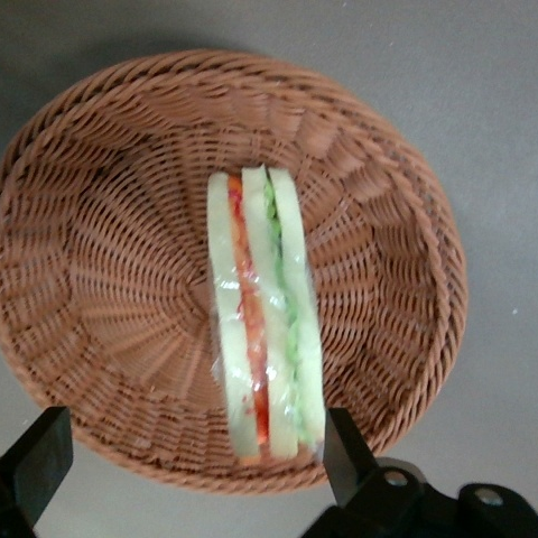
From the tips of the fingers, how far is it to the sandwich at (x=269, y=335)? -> 60 millimetres
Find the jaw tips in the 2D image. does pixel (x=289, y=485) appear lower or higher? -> lower
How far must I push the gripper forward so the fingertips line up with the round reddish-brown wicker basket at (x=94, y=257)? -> 145 millimetres
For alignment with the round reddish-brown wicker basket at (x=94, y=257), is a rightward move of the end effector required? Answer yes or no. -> no
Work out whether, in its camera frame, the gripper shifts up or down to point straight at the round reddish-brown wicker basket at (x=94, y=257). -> up
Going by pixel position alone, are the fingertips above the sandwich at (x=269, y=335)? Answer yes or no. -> no
